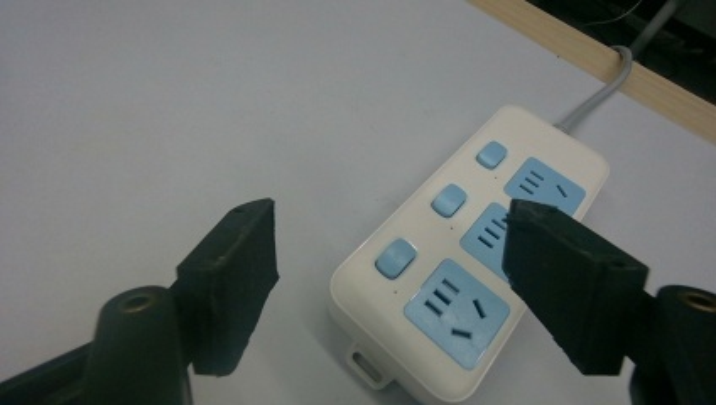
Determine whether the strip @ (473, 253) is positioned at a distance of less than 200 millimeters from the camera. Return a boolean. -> true
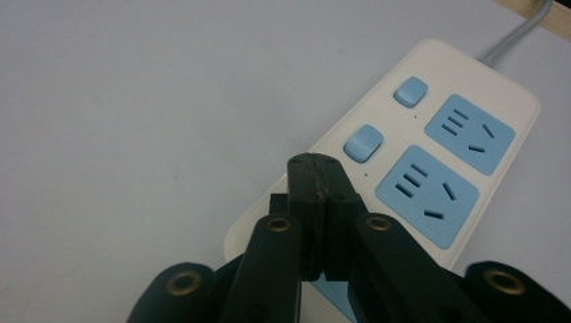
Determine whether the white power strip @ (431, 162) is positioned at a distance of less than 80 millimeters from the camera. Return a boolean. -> false
